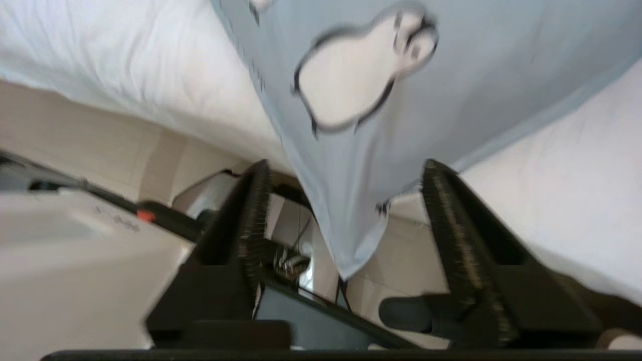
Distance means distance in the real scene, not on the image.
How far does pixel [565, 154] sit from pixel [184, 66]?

0.45 m

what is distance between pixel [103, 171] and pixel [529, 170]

1.32 m

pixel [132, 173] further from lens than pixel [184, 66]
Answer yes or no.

yes

